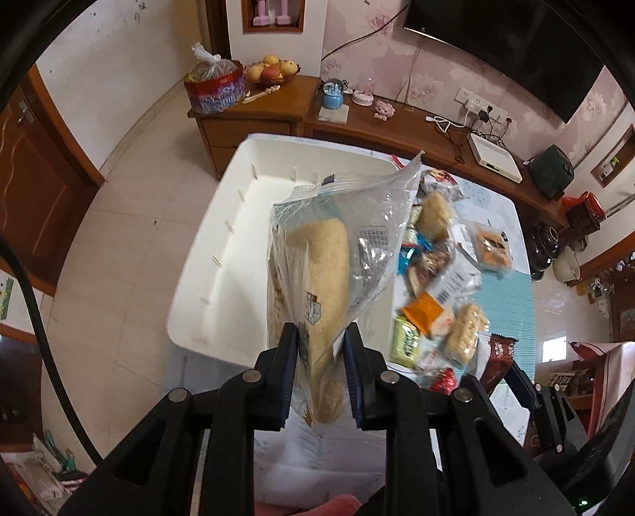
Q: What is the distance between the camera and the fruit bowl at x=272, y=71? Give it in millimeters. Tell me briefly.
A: Its depth is about 738 mm.
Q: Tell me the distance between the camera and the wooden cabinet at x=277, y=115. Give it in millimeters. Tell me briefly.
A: I'd estimate 765 mm.
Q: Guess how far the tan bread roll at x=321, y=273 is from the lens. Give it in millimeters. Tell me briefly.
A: 108 mm or so.
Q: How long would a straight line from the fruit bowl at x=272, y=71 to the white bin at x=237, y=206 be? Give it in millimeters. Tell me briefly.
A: ~790 mm
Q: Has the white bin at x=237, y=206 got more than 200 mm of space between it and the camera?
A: Yes.
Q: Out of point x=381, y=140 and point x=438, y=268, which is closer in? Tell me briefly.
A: Point x=438, y=268 is nearer the lens.
